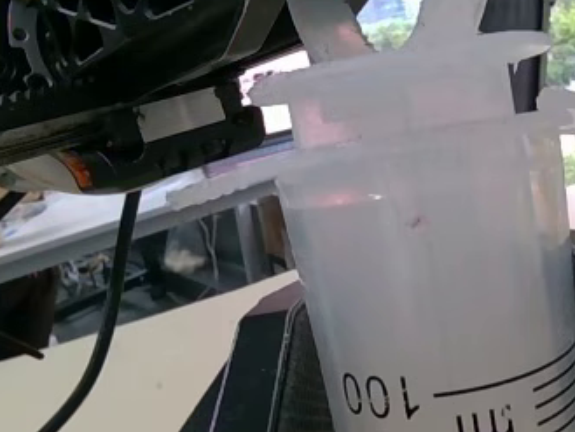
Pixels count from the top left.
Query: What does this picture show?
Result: A close-up of a translucent plastic syringe-like barrel with black volume markings, beside black equipment and a cable, with a pale surface and windows behind.
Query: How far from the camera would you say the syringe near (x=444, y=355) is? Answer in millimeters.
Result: 74
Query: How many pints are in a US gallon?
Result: There are 8 US pints in a US gallon.
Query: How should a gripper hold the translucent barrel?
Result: Grip it around its sides with gentle, even pressure so the thin plastic doesn't flex or slip.
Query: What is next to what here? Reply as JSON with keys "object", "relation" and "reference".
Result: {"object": "translucent plastic container with black markings", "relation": "next to", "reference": "black device with a cable"}
